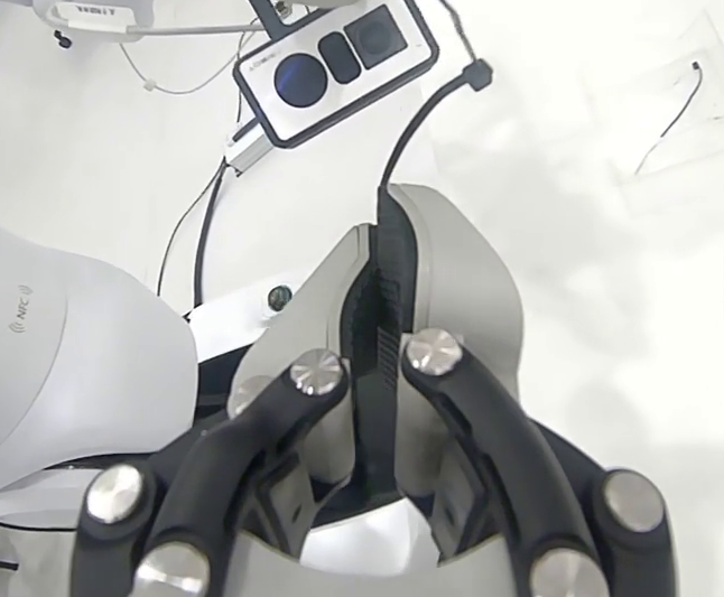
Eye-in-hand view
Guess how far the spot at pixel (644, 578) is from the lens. Roughly 6.9 cm.
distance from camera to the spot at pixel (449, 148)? Roughly 46.6 cm.
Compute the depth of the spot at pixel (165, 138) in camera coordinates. Roughly 207.0 cm.
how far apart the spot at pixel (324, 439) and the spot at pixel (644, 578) Roughly 4.6 cm.
